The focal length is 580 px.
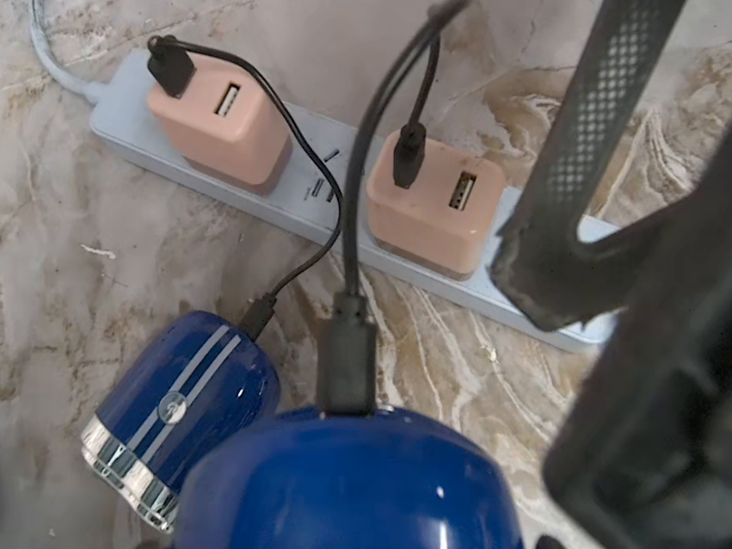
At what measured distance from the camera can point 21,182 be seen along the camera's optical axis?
0.885 feet

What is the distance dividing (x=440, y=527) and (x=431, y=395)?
154 millimetres

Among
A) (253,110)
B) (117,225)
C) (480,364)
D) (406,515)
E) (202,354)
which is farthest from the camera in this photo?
(117,225)

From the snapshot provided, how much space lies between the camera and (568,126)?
0.089 m

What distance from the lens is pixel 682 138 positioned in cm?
25.2

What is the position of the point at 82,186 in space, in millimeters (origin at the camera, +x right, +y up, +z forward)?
(-134, 39, 267)

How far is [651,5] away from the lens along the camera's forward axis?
8.5 centimetres

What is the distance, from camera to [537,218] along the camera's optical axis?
9.3 cm

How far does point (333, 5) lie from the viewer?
284 millimetres

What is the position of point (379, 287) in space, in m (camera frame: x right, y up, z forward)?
(0.005, -0.005, 0.245)

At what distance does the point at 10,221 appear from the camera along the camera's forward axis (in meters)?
0.265

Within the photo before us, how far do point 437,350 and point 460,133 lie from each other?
0.305 feet

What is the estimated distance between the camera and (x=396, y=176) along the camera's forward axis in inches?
6.91

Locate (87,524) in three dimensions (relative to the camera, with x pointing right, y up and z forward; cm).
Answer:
(-10.9, -9.1, 22.8)

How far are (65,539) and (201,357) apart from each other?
9.1cm

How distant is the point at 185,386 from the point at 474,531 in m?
0.147

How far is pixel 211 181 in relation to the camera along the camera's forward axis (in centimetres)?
23.7

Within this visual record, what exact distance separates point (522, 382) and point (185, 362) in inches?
5.06

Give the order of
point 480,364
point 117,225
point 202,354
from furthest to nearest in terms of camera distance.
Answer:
point 117,225 > point 480,364 > point 202,354

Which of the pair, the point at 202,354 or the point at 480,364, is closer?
the point at 202,354

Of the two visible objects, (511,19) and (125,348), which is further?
(511,19)

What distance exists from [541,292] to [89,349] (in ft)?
0.696
